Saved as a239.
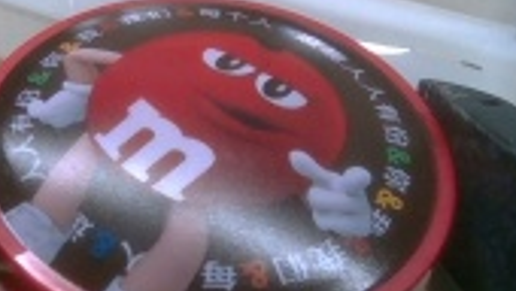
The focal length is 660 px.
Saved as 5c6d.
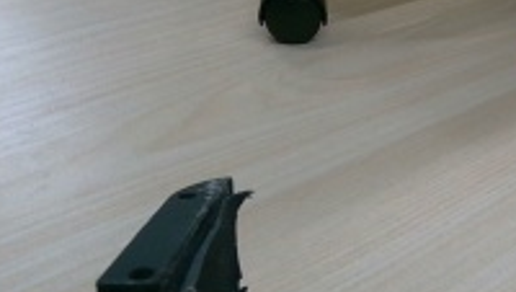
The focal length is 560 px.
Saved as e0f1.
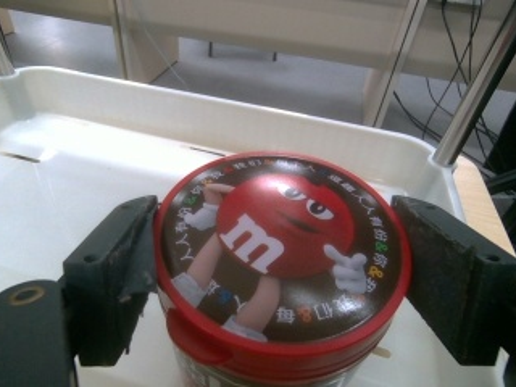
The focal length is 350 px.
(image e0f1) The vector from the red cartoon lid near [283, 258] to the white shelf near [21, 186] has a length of 21 cm.
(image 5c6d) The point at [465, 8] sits 35 cm from the camera.
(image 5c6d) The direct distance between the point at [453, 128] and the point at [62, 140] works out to 17 cm.
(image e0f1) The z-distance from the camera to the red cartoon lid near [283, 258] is 8 cm.
